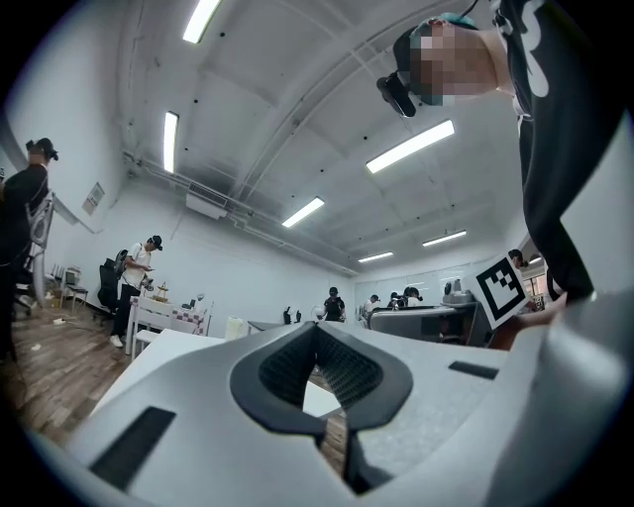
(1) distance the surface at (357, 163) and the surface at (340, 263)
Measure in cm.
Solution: Approx. 410.2 cm
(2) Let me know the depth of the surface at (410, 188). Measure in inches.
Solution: Approx. 115.5 in
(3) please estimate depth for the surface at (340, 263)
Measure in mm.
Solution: Approx. 6016 mm
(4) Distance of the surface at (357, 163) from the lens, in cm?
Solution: Approx. 255.7 cm
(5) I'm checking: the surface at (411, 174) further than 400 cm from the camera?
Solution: No
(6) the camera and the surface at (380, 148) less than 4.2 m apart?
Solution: Yes
